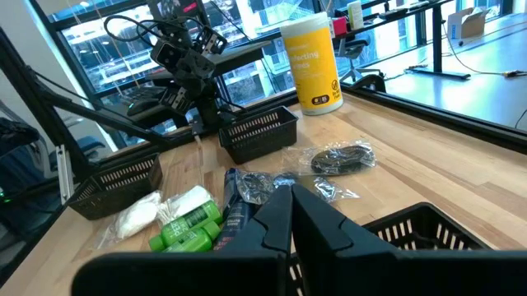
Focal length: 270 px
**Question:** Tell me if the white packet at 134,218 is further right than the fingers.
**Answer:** No

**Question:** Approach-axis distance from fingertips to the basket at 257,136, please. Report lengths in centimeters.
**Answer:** 38.6

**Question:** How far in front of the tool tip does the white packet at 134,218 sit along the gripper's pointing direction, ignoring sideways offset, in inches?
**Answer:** 10.0

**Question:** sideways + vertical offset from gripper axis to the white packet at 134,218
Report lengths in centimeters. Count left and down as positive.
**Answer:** (22.1, 19.2)

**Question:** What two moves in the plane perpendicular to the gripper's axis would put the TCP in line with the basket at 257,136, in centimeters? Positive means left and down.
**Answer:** (3.3, 10.0)

